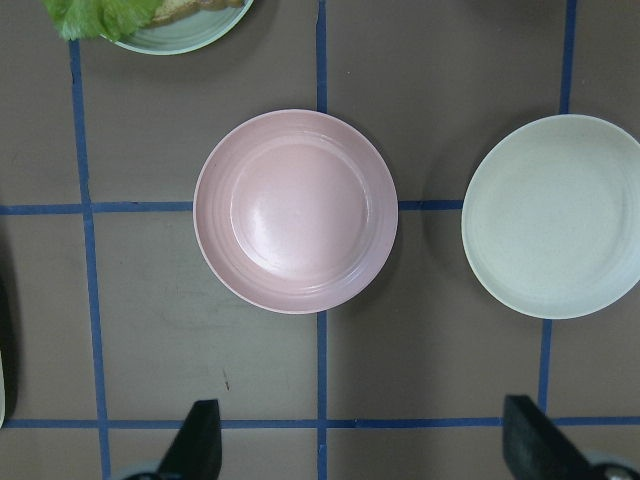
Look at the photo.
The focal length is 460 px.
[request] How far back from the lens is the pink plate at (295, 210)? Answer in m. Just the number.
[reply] 0.478
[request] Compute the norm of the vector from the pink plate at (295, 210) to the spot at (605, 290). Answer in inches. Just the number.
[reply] 12.9
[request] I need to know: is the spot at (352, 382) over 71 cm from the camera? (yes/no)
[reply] no
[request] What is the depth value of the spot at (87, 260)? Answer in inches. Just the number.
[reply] 19.2
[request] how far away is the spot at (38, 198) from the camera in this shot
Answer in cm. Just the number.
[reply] 47.8
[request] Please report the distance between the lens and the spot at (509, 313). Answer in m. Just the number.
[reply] 0.495
